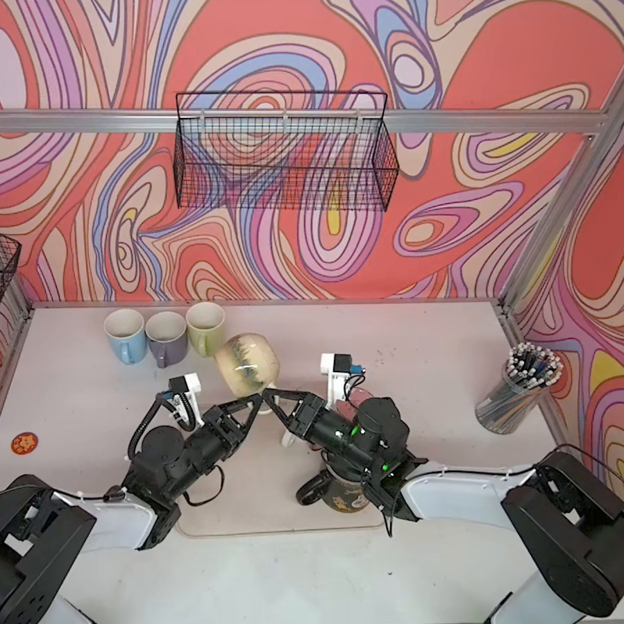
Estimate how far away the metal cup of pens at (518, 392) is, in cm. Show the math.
Real size ≈ 19.3 cm
Opposite edges: (492, 433), (544, 350)
Size in pixels = √((544 − 492)² + (433 − 350)²) = 98 px
Focal length ≈ 510 px
Distance = focal length × real size ÷ size in pixels = 510 × 19.3 ÷ 98 = 100.4 cm
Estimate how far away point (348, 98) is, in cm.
91.2
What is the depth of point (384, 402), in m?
0.691
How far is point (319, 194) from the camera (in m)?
1.051
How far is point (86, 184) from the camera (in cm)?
102.5
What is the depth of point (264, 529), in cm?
88.8
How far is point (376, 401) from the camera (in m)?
0.691
